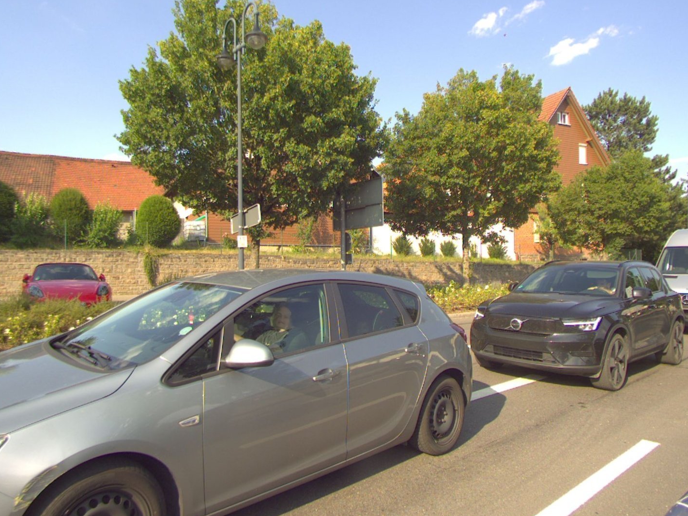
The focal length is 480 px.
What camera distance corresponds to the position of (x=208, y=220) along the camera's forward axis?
25395 millimetres

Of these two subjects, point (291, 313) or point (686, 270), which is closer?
point (291, 313)

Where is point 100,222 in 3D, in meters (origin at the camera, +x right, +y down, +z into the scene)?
(-11.00, -1.56, 20.95)

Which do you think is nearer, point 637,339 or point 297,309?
point 297,309

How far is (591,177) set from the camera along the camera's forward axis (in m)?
24.7

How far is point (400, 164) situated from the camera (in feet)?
61.7

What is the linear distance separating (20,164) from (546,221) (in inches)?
1591

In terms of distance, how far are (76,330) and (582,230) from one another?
86.6 ft

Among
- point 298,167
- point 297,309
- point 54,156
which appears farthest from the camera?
point 54,156

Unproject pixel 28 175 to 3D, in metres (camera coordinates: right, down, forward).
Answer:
(-24.67, -6.18, 35.77)

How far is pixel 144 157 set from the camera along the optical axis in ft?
40.4

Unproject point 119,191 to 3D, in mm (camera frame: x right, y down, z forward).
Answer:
(-18220, -5189, 37732)

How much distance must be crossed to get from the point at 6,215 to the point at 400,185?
16286 mm

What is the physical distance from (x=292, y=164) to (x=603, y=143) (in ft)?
115

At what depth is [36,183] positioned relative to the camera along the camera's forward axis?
115 ft

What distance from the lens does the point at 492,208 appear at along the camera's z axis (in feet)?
60.6

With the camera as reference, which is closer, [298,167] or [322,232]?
[298,167]

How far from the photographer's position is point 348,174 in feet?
44.5

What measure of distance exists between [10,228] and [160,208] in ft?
20.2

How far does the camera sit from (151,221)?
70.9 ft

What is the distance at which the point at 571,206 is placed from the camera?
25492mm

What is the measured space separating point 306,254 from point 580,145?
25.2m

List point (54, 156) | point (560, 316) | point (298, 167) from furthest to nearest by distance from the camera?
point (54, 156) → point (298, 167) → point (560, 316)
